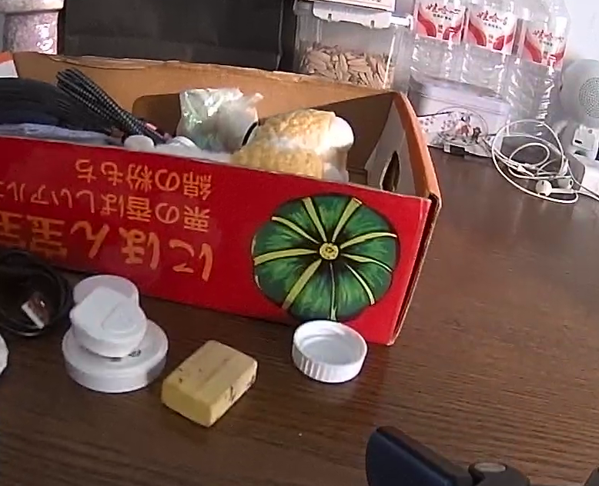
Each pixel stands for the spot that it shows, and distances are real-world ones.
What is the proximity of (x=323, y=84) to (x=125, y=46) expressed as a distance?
29.8 cm

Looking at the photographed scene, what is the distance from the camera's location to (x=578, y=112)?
612 millimetres

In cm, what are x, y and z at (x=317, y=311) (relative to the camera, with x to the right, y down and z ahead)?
(0.8, 2.9, 24.5)

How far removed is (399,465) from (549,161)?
0.53 m

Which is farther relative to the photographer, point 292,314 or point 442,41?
point 442,41

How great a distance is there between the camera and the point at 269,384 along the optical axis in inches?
8.54

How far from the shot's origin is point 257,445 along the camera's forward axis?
18.7cm

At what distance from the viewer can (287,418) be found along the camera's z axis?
0.20 metres

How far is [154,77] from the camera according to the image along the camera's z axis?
1.420 ft

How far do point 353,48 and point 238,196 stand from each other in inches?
15.64

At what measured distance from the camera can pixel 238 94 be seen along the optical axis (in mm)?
394

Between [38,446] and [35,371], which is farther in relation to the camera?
[35,371]

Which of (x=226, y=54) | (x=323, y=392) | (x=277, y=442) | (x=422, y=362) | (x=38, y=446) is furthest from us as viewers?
(x=226, y=54)

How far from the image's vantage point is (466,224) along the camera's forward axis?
401mm

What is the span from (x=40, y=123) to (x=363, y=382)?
0.710ft

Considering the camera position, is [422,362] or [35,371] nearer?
[35,371]

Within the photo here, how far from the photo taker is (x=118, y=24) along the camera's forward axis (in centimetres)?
59.5

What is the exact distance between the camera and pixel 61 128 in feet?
0.97

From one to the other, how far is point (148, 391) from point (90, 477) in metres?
0.05

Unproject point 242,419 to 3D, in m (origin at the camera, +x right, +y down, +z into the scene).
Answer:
(-0.019, 0.063, 0.197)

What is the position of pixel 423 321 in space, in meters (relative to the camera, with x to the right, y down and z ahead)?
(0.062, 0.037, 0.275)

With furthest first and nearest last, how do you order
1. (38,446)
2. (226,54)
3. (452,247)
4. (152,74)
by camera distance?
1. (226,54)
2. (152,74)
3. (452,247)
4. (38,446)

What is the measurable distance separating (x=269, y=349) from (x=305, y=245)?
0.05 metres
